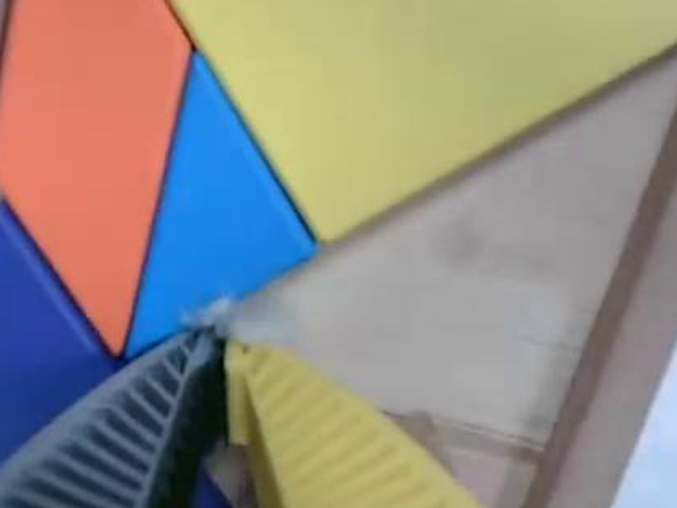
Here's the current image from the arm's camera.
Q: How far away does the dark blue triangle seen at (26, 361) sit from the point where this was shot, in cm?
A: 11.1 cm
Q: Could you estimate how far the surface at (584, 79) is from the camera, in cm?
A: 10.6 cm
Q: How far is the surface at (594, 53) from where the picture was taken, in cm?
A: 10.5 cm
Q: The big yellow triangle seen at (400, 35): more than 20 cm from the lens or not?
A: no
